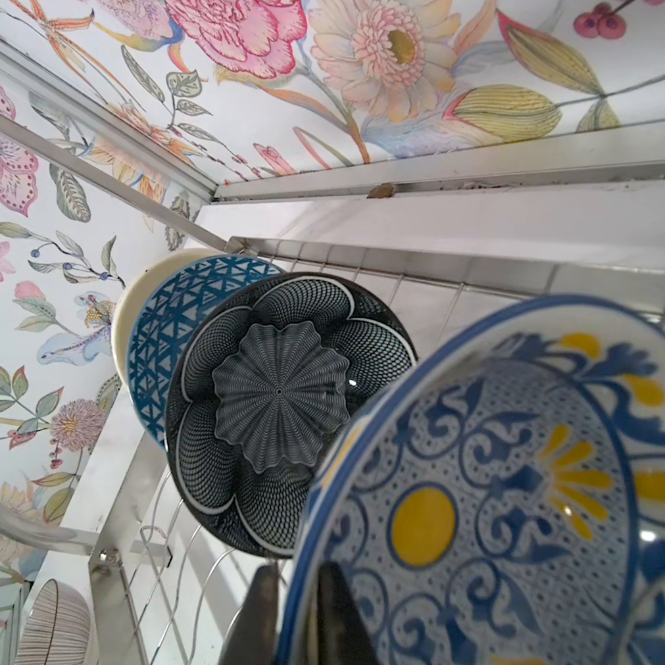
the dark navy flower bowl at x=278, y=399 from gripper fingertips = 13.3 centimetres
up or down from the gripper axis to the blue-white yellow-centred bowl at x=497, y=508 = down
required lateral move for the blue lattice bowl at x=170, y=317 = left
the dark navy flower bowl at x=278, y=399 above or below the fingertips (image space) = above
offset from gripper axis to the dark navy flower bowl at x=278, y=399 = left by 0.5 centimetres, down by 4.1 centimetres
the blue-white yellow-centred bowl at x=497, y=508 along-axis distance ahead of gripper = 3.8 centimetres
